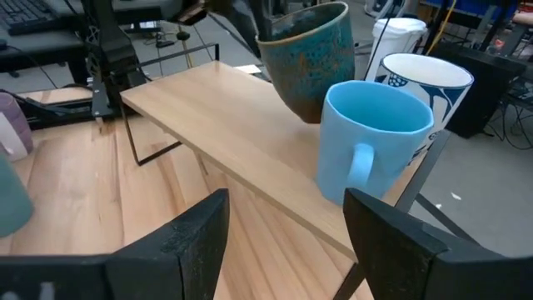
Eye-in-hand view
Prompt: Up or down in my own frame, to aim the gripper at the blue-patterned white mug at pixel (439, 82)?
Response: Up

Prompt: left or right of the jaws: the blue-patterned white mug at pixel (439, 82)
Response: Right

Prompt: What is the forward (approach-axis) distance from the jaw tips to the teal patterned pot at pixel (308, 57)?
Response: Around 0.179m

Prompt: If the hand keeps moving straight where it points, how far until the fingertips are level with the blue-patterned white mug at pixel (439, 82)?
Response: Around 0.153m

